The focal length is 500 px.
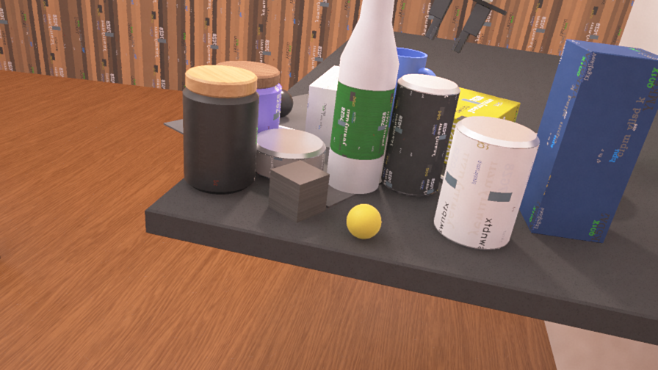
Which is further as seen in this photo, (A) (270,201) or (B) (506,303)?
(A) (270,201)

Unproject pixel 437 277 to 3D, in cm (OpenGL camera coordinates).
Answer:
(9.4, -8.0, -43.7)

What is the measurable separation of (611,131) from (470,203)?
148mm

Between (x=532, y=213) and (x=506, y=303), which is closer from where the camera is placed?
(x=506, y=303)

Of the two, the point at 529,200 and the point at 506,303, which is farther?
the point at 529,200

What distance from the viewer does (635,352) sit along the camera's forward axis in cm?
110.9

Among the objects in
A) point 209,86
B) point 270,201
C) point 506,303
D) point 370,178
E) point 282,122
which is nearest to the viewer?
point 506,303

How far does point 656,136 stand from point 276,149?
72.0 centimetres

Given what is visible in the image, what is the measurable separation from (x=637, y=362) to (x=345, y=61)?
3.346ft

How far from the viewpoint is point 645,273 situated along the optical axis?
0.47 metres

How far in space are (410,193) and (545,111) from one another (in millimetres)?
163

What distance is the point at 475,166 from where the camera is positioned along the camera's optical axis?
0.44m

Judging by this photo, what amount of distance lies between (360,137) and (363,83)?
5.6 centimetres

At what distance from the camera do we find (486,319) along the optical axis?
1727mm

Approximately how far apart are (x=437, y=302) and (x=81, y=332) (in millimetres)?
1148

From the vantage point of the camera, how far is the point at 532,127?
855mm

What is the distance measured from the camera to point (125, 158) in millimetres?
2562

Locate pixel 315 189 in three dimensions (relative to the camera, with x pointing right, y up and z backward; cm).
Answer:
(-1.3, -0.4, -48.4)

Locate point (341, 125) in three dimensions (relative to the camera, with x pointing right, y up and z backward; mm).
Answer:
(13, 61, -522)

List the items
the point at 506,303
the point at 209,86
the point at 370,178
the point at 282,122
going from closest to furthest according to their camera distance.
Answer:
the point at 506,303 < the point at 209,86 < the point at 370,178 < the point at 282,122

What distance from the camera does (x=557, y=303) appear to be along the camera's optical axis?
423 mm

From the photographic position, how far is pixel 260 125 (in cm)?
59.4

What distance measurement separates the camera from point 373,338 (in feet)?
5.19
